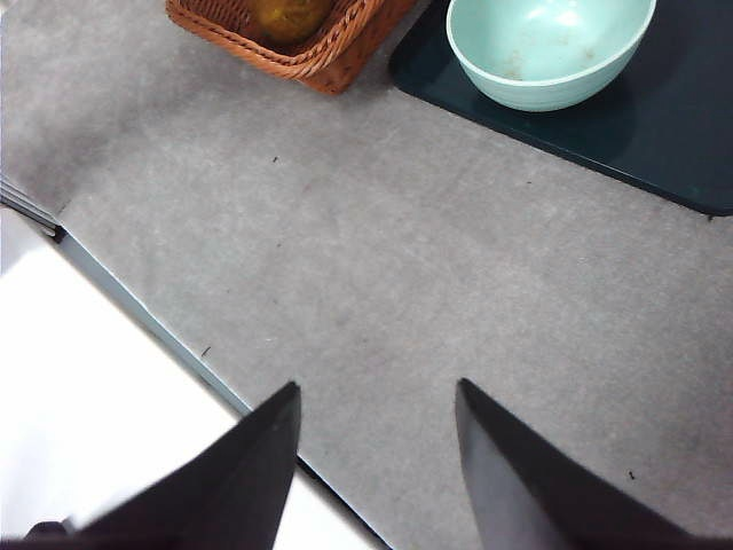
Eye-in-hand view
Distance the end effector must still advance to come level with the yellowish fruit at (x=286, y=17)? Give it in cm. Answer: 34.7 cm
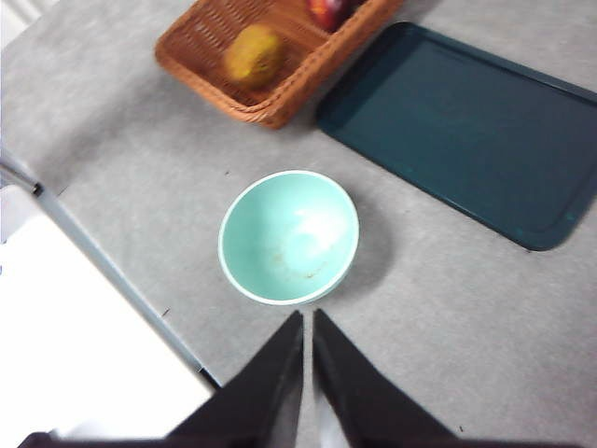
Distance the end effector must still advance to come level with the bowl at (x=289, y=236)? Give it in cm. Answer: 26.7 cm
